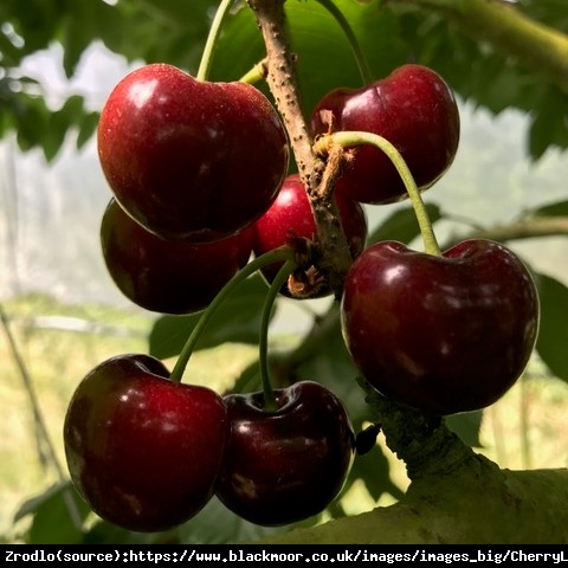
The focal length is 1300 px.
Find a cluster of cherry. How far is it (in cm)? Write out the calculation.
Pixel: (245, 213)
Edges: (121, 525), (430, 71)
Span in pixels = √((430 − 121)² + (525 − 71)²) = 549 px
Physical span ≈ 8.1 cm
Distance from the camera = focal length × physical span / span in pixels = 1300 × 8.1 / 549 = 19.2 cm
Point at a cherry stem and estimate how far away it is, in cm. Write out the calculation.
Pixel: (265, 333)
Edges: (264, 408), (286, 260)
Span in pixels = √((286 − 264)² + (408 − 260)²) = 150 px
Physical span ≈ 2.3 cm
Distance from the camera = focal length × physical span / span in pixels = 1300 × 2.3 / 150 = 19.9 cm
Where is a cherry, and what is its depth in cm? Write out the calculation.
Pixel: (440, 322)
Edges: (341, 315), (535, 331)
Span in pixels = √((535 − 341)² + (331 − 315)²) = 195 px
Physical span ≈ 2.7 cm
Distance from the camera = focal length × physical span / span in pixels = 1300 × 2.7 / 195 = 18.0 cm
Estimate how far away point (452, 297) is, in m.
0.176
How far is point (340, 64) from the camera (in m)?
0.266
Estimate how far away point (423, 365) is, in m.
0.176
